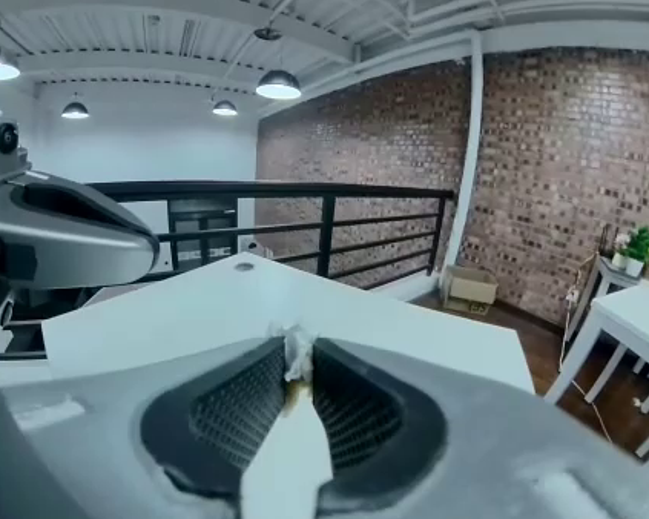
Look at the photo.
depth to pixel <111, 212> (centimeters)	10.3
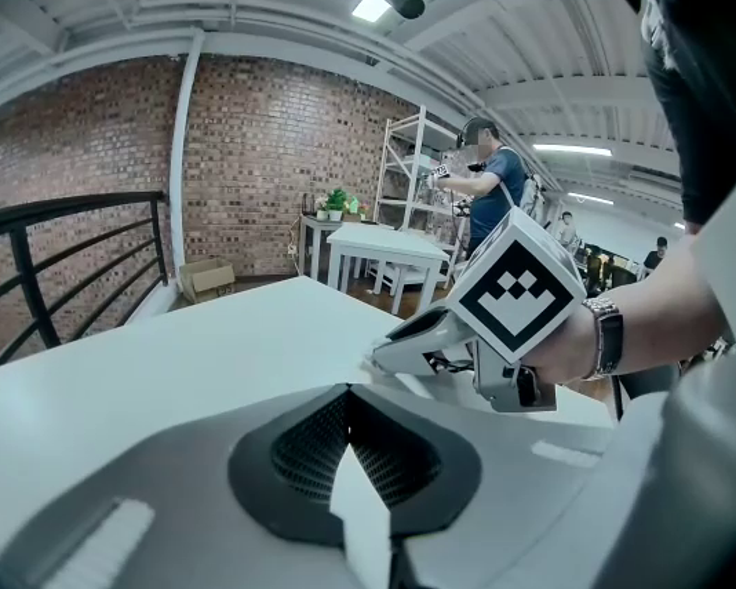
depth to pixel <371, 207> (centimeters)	251.1
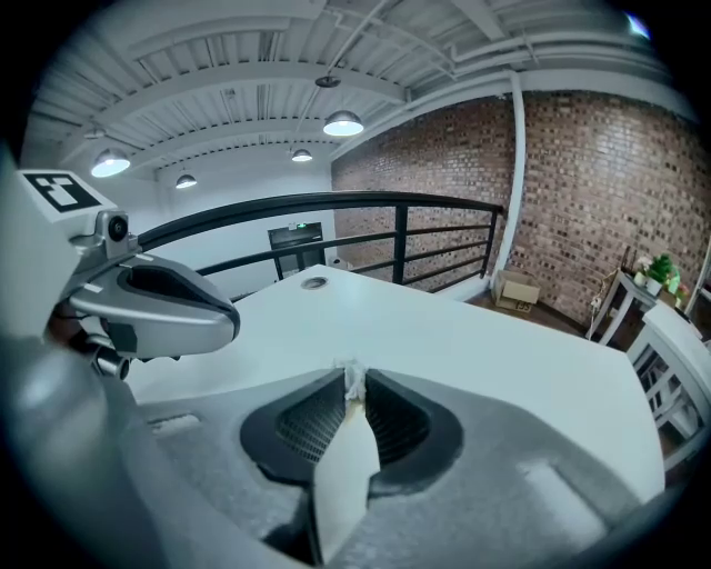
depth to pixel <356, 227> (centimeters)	486.0
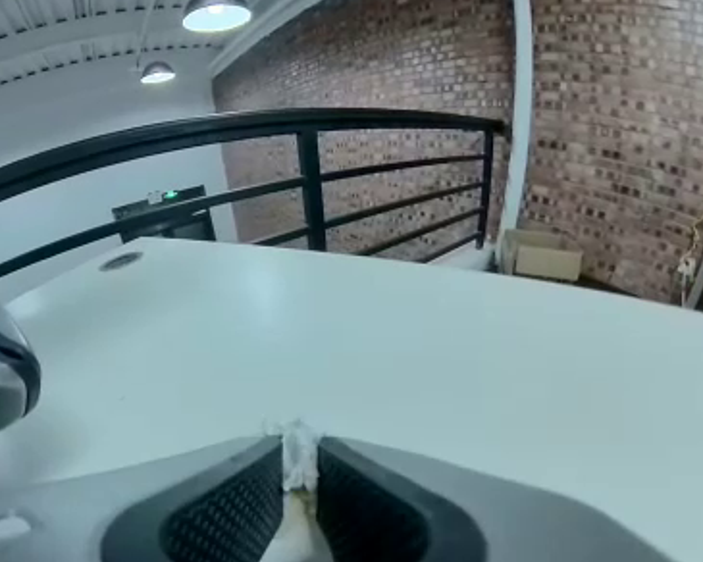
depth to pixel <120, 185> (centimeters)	431.7
